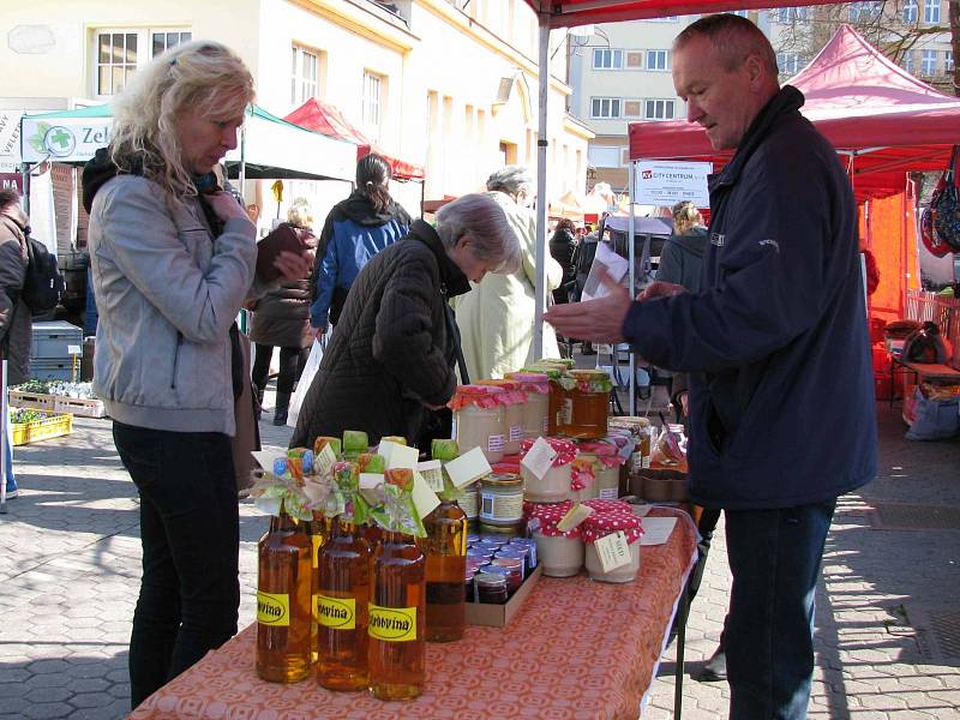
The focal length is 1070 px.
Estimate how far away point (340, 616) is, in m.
1.764
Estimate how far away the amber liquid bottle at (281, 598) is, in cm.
179.7
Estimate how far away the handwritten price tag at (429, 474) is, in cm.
194.0
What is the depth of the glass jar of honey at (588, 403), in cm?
319.7
